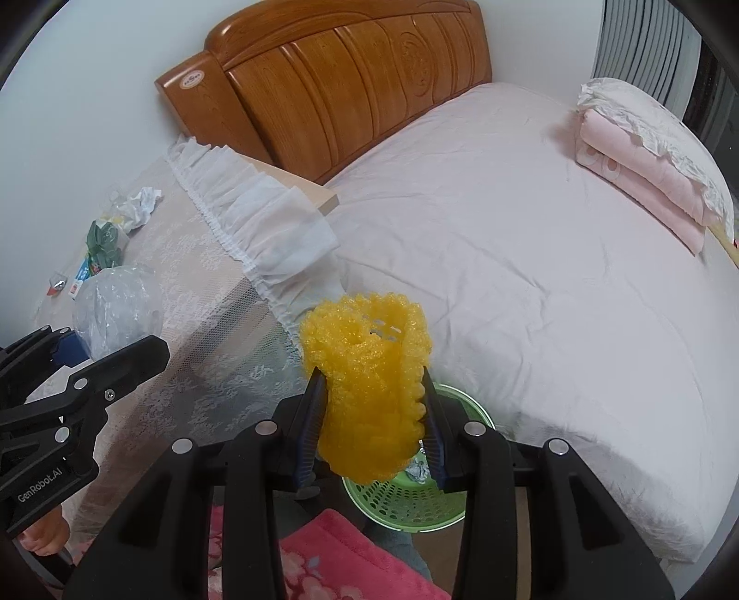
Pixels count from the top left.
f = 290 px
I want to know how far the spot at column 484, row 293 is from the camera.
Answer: About 0.552 meters from the camera.
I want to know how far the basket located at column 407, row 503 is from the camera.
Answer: About 0.478 meters from the camera.
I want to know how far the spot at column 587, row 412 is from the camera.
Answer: About 0.398 meters from the camera.
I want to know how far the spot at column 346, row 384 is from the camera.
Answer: About 0.101 meters from the camera.
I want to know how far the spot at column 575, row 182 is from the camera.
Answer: About 0.679 meters from the camera.
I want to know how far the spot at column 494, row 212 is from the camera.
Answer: About 0.649 meters from the camera.
